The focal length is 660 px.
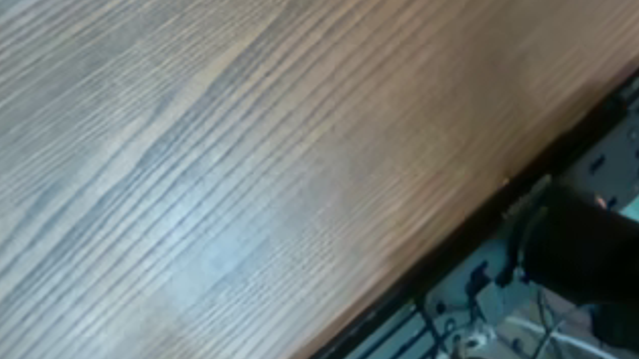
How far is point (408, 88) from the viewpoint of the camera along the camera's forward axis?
1.329 ft

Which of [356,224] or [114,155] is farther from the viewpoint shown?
[356,224]

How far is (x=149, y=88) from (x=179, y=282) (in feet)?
0.372

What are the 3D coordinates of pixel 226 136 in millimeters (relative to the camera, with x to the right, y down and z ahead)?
(-50, -23, 348)

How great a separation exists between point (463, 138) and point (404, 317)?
121mm

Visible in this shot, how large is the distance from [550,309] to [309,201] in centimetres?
20.9

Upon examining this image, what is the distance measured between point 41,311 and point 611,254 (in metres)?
0.307

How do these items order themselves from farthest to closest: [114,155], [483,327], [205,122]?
1. [483,327]
2. [205,122]
3. [114,155]

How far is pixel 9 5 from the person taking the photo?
0.267 meters

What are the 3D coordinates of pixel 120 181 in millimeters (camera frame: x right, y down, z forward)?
(-101, 1, 324)

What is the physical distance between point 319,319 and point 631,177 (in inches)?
9.61

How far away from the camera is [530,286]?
479 mm

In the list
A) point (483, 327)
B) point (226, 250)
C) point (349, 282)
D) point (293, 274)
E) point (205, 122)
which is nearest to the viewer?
point (205, 122)

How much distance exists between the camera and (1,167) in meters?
0.288

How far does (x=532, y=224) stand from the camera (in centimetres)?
44.8

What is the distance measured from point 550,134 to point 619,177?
54mm

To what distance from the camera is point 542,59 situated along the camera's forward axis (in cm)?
45.8

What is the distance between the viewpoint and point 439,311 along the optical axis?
1.475 feet

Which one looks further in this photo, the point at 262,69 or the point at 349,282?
the point at 349,282

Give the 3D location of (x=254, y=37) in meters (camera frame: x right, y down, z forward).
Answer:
(-0.034, -0.073, 0.338)

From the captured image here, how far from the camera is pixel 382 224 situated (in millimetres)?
431

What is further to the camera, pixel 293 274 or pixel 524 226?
pixel 524 226

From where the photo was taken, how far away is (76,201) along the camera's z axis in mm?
314
